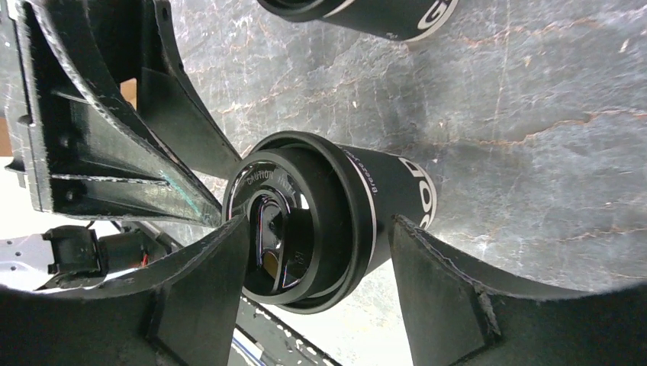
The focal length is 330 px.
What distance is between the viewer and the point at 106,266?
0.50 m

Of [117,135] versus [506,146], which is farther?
[506,146]

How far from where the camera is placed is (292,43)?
0.30m

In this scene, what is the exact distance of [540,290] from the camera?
2.60 inches

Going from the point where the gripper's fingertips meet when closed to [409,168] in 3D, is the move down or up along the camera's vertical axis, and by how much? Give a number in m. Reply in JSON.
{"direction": "up", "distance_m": 0.025}

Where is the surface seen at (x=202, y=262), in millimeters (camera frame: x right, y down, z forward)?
(-33, 22, 91)

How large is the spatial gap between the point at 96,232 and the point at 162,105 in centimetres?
48.6

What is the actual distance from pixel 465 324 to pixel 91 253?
1.851 ft

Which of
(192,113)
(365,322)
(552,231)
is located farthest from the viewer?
(365,322)

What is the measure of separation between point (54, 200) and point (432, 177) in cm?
21.4

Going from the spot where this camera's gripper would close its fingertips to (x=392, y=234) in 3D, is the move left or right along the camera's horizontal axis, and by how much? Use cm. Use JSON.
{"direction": "right", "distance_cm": 3.2}

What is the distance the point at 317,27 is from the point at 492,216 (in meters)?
0.20

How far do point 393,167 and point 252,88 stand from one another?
0.742 ft

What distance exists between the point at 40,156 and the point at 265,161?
0.329ft

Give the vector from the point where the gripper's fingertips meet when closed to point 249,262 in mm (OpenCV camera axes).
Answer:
(-31, 19, 1)

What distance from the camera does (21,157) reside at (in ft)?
0.51

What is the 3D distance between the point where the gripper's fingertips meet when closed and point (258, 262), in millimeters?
33

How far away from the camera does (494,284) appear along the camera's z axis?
72 mm

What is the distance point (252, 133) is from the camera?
1.158 feet

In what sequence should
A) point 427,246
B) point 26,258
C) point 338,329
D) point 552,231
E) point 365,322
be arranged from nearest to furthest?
point 427,246, point 552,231, point 365,322, point 338,329, point 26,258

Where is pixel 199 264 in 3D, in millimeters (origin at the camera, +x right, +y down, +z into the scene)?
(-33, 22, 89)

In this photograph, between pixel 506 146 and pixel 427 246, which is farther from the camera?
pixel 506 146

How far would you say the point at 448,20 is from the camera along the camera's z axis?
0.21 m

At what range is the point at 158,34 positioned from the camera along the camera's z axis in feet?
0.62

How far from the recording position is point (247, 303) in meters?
0.38

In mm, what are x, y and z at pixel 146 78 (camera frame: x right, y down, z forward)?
(-106, -64, 198)

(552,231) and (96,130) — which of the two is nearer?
(96,130)
